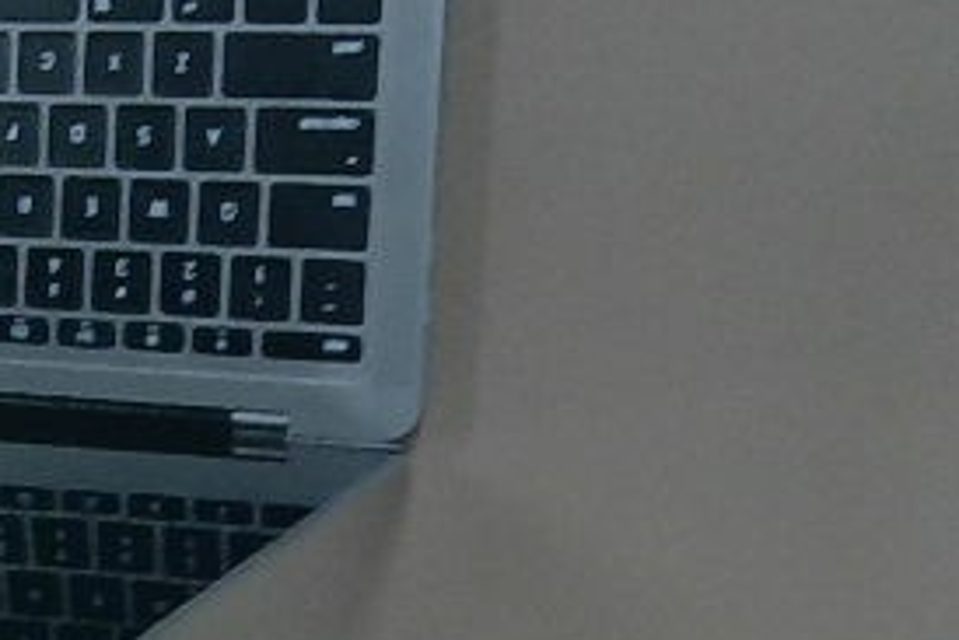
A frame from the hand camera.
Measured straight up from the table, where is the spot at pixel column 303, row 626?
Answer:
0.000 m
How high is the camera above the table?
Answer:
0.391 m
